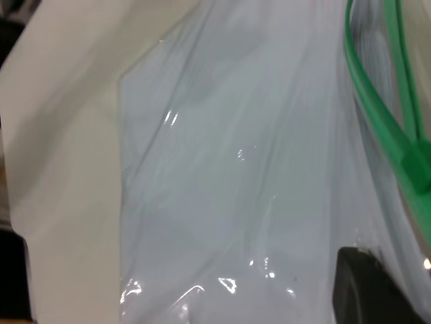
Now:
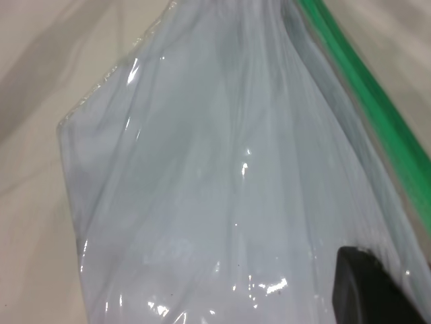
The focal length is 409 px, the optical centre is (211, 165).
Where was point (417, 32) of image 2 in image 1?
out of view
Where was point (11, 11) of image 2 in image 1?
[52, 22]
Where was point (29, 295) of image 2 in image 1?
[86, 288]
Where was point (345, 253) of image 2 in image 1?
on the gripper
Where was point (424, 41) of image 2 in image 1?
out of view
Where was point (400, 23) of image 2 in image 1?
out of view
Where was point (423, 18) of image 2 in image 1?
out of view
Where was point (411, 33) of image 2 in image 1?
out of view
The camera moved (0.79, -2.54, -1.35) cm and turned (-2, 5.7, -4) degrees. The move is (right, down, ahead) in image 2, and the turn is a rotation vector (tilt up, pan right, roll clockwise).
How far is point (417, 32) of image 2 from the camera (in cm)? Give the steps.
Same point in image 1: out of view, so can't triangulate
Estimated depth ≈ 19.9 cm
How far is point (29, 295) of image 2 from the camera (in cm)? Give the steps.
Same point in image 1: (86, 288)
Lens distortion: small
Without the rotation = (86, 288) rotated by (2, -5.7, 4) degrees = (33, 266)
Disparity in y = 266 − 295 = -29 px
Pixels from centre = 266 − 165 = 101 px
Depth = (focal length × move down − pixels from centre × move ahead) ÷ disparity = (409 × (-2.54) − 101 × (-1.35)) ÷ (-29) = (-1038.86 − (-136.35)) ÷ (-29) = -902.51 ÷ (-29) = 31.1 cm
